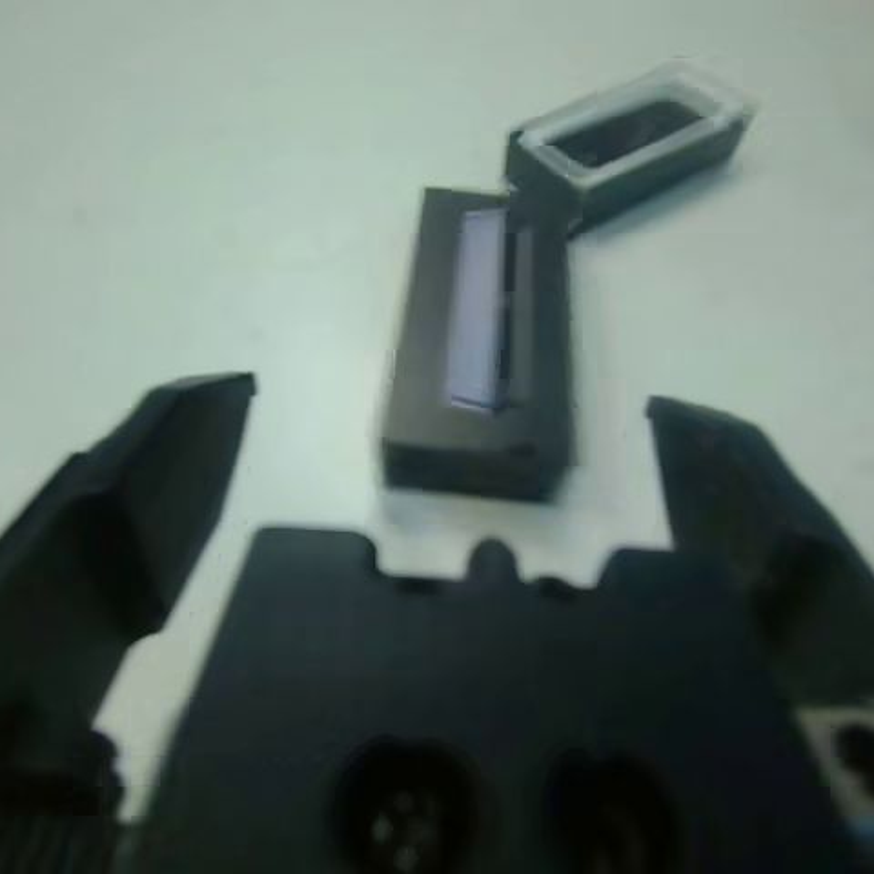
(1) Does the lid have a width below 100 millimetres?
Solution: yes
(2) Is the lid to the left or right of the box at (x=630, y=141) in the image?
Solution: left
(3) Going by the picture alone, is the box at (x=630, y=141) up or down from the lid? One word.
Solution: up
